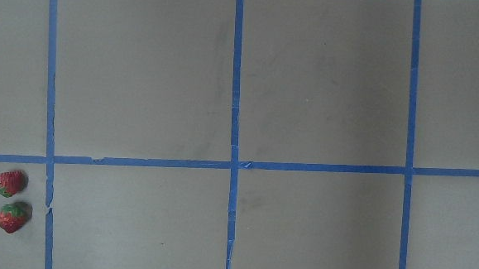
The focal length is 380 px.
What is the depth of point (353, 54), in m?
0.506
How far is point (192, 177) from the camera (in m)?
0.511
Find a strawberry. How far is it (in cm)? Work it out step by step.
Pixel: (7, 183)
Edges: (4, 172), (15, 193)
Size in the image = √((15 - 4)² + (193 - 172)²) = 24 px
Real size ≈ 2.9 cm
Distance = focal length × real size / size in the image = 380 × 2.9 / 24 = 45.9 cm
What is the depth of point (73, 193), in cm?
50.8
